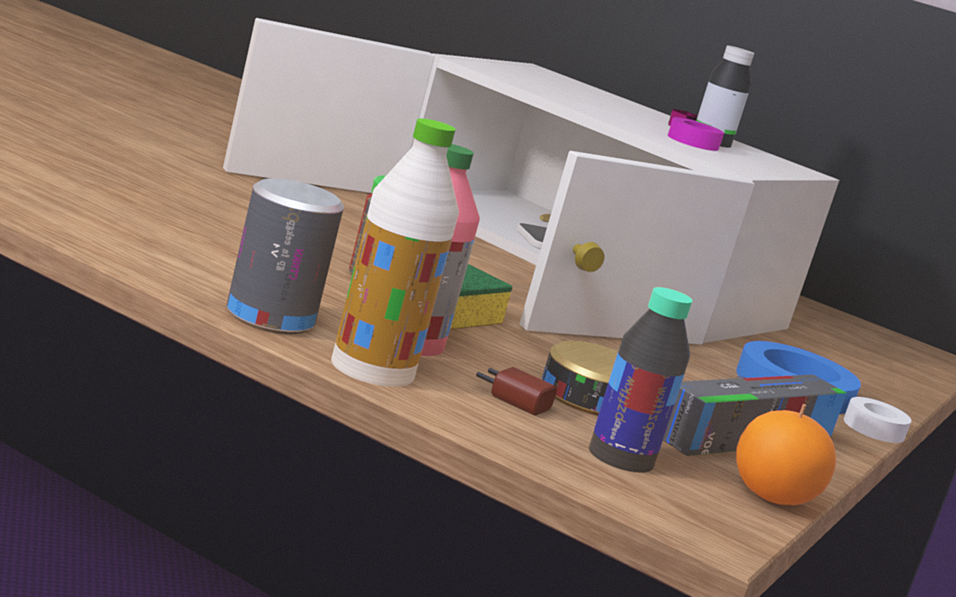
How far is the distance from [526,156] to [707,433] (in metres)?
0.730

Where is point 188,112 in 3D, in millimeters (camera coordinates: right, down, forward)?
(-365, -235, 1846)

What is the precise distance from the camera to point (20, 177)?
1.393 metres

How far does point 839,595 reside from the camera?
5.914ft

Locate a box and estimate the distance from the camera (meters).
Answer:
(739, 403), 1.170 meters

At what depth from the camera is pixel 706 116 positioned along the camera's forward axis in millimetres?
1564

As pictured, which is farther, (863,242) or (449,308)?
(863,242)

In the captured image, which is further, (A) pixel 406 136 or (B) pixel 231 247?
(A) pixel 406 136

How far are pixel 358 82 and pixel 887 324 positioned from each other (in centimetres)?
68.2

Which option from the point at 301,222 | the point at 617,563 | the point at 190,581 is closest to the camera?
the point at 301,222

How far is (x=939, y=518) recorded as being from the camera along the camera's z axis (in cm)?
333.9

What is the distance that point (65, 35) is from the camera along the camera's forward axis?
210.8 centimetres

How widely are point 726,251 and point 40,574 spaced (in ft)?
3.987

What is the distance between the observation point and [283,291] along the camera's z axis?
1.158m

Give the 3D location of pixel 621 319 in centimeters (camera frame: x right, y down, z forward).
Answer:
(13.6, 2.0, 139.2)

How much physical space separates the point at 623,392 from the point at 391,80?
2.224 ft

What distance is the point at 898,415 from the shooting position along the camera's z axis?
52.86 inches

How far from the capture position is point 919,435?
1415mm
